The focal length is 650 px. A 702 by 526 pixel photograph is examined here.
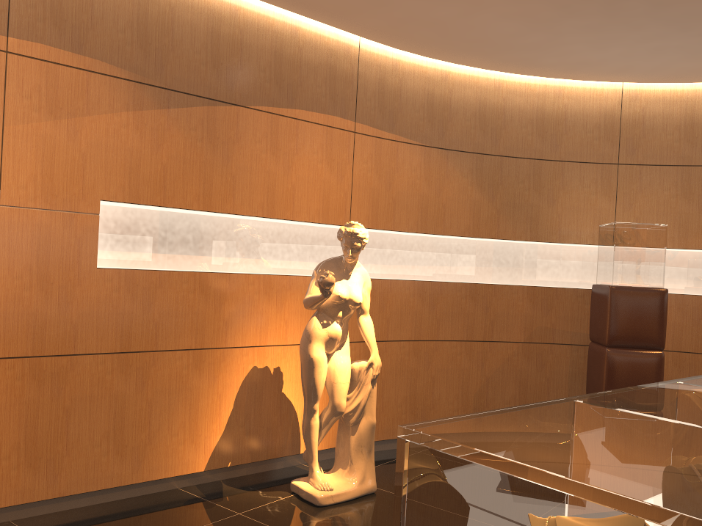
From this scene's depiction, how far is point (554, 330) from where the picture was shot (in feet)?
19.4

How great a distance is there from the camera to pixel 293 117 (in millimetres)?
4766

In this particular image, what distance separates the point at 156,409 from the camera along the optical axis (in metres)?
4.15

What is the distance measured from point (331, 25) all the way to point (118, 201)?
2.07 m

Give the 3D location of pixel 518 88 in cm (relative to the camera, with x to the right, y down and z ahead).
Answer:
(151, -157, 586)

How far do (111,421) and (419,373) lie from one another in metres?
2.61

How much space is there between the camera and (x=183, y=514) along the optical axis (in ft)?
12.7

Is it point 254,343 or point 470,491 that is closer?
point 470,491

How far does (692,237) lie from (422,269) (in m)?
2.45

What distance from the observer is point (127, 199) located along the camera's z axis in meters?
3.99

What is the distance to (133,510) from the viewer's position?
390cm

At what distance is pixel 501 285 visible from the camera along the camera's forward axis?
5.84m

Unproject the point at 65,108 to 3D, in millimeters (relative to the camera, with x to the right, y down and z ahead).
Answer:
(-1632, -886, 3745)

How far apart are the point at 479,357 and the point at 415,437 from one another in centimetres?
466

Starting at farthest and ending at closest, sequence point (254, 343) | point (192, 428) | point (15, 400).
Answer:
point (254, 343) → point (192, 428) → point (15, 400)

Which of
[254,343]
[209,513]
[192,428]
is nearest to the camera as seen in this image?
[209,513]

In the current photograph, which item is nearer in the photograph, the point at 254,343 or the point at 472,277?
the point at 254,343

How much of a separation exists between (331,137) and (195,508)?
2.79 meters

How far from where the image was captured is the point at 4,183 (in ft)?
11.6

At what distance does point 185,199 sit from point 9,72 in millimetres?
1208

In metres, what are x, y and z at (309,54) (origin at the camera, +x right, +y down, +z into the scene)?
(-0.31, -1.54, 4.84)

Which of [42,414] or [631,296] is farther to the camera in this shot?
[631,296]

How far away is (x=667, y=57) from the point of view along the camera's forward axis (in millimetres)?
5118
